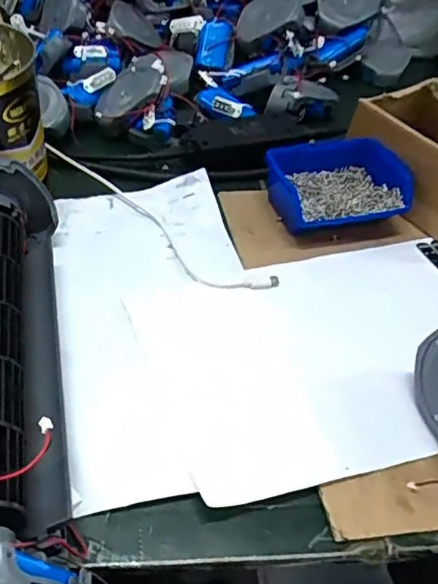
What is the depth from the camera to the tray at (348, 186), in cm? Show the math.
Edge pixels: (268, 197), (411, 172)
True size across the line of sight ≈ 13.0 cm
Apparent size = √((411 − 268)² + (197 − 172)²) = 145 px
Focal length ≈ 550 px
Depth = focal length × true size / apparent size = 550 × 13.0 / 145 = 49.3 cm
